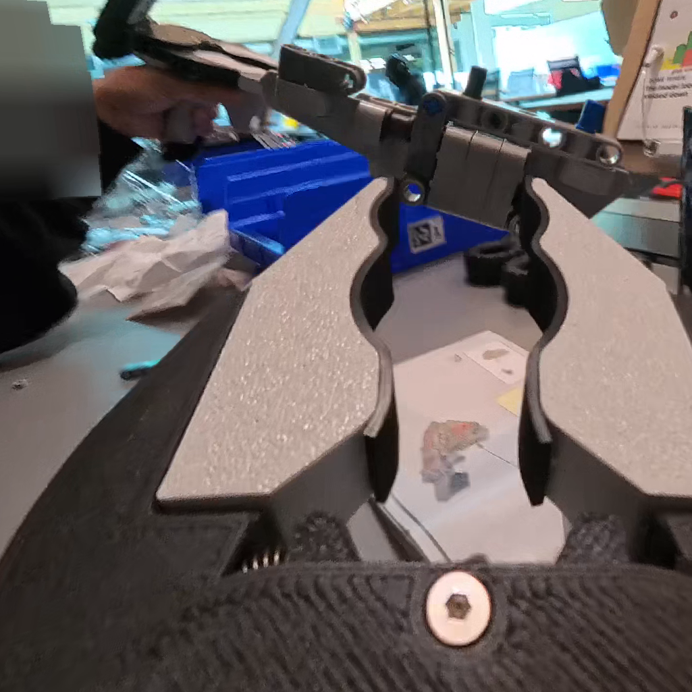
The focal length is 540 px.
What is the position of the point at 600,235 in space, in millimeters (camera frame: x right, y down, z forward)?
(50, -22, 97)

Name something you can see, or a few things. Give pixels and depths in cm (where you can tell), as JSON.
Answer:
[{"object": "blue bin", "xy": [287, 185]}, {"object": "grey lego assembly", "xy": [470, 150], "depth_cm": 13.3}]

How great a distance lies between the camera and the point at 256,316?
9.3 cm

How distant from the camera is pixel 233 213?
0.644m

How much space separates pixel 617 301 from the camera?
0.084 meters

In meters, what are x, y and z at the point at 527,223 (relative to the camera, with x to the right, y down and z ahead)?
(0.042, -0.029, 0.116)

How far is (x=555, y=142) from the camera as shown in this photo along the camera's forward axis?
132 mm

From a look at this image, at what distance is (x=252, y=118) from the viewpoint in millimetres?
500

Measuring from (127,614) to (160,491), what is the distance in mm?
13

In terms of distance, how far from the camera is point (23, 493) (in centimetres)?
33.4

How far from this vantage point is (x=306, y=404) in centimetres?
7.9

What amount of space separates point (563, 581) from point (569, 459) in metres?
0.019

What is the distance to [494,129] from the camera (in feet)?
0.442
